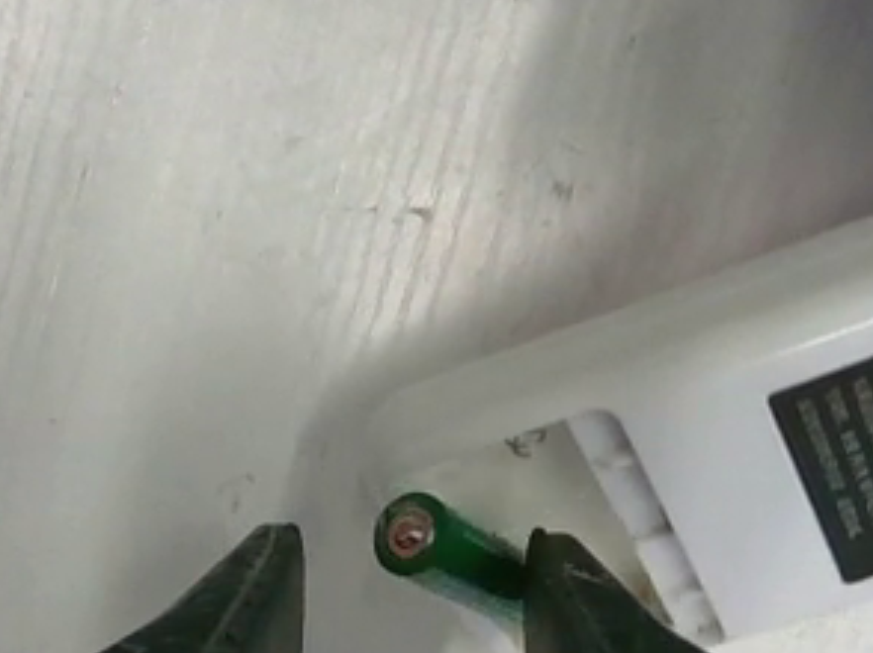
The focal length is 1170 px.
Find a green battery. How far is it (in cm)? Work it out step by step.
Pixel: (426, 544)
Endpoints: (438, 591), (469, 523)
Span in the image = √((469 - 438)² + (591 - 523)²) = 75 px
Physical span ≈ 1.0 cm
Depth = focal length × physical span / span in the image = 1170 × 1.0 / 75 = 15.6 cm
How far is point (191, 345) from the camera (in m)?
0.16
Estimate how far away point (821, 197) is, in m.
0.18
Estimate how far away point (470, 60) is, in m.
0.17
